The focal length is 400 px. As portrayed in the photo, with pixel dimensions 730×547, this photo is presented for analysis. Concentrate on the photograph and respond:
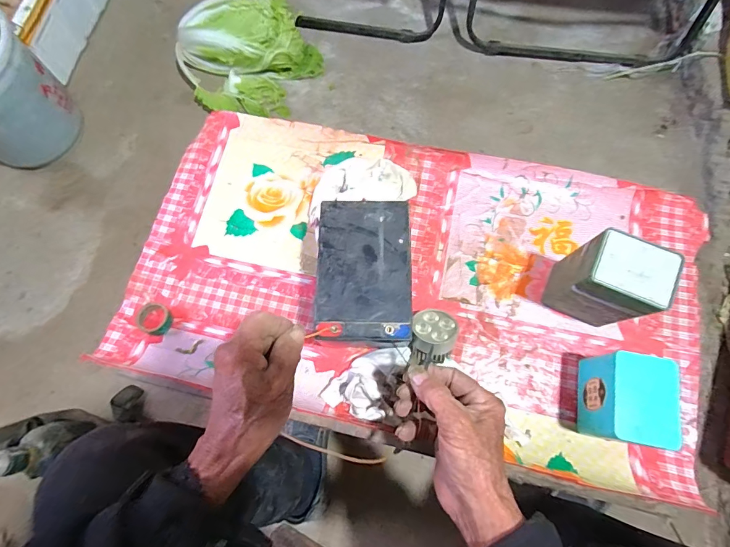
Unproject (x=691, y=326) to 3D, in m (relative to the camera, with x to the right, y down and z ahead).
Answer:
(0.385, 0.063, 0.467)

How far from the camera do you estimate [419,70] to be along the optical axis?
3.179 feet

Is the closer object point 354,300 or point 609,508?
point 354,300

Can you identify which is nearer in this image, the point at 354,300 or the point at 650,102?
the point at 354,300

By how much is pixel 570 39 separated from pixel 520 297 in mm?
907

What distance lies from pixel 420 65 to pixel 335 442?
877 millimetres

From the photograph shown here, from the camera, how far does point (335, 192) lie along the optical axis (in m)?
0.51

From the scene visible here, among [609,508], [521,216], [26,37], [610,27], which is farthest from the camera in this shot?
[610,27]

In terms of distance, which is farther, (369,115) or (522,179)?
(369,115)

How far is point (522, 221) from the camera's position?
519mm

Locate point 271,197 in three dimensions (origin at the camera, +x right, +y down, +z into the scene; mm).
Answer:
(-128, -104, 542)

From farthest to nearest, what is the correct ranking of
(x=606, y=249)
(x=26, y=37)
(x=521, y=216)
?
(x=26, y=37) > (x=521, y=216) > (x=606, y=249)

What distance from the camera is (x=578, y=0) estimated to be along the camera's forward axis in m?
1.01

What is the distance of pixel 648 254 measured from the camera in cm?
36.8

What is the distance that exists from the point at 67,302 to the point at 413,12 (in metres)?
1.07

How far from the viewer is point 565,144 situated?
3.002 feet

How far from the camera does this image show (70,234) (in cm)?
86.2

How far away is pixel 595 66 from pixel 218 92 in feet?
2.94

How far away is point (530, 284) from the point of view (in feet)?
1.61

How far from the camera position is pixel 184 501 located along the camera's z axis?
273 mm

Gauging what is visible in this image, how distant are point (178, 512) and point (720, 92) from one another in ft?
3.88

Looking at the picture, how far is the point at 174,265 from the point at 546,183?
50.1 cm

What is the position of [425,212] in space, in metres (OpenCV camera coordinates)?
(0.081, -0.082, 0.527)
